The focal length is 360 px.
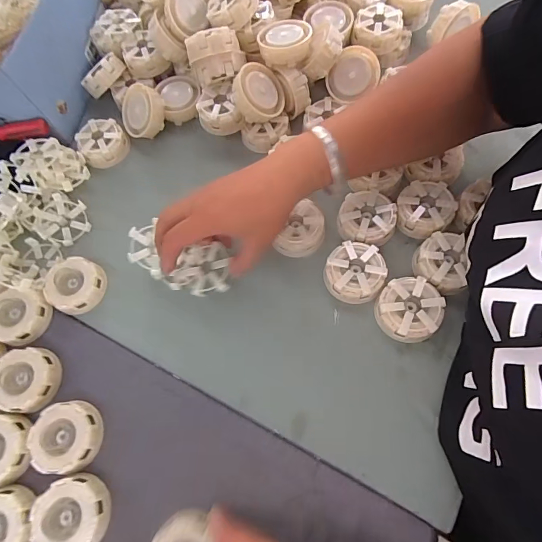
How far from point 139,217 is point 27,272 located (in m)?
0.14

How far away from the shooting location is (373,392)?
0.36m

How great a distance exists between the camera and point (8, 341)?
0.38 m

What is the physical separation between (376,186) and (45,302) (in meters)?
0.38

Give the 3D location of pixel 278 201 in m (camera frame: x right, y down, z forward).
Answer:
(0.007, -0.064, 0.334)

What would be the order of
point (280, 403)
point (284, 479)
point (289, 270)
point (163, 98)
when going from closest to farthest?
point (284, 479) → point (280, 403) → point (289, 270) → point (163, 98)

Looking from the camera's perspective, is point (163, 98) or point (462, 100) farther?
point (163, 98)

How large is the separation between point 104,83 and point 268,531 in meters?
0.55

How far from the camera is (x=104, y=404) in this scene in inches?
14.25

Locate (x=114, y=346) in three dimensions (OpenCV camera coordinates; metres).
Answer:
(-0.166, 0.080, 0.386)

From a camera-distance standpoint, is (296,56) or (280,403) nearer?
(280,403)

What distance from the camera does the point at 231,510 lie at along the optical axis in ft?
1.02

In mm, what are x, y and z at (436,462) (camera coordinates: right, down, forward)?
(146, 170, 323)

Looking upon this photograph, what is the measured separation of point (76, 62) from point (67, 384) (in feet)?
1.39

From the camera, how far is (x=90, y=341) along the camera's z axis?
0.39 m

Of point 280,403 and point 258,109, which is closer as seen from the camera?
point 280,403

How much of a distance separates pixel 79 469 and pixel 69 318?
0.15 metres

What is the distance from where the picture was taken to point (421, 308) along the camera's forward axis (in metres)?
0.35

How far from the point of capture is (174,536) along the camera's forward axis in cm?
30.4

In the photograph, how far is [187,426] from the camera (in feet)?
1.15

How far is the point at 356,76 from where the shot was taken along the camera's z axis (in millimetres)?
441

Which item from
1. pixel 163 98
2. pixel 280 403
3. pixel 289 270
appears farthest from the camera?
pixel 163 98

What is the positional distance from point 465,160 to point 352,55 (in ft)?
0.60
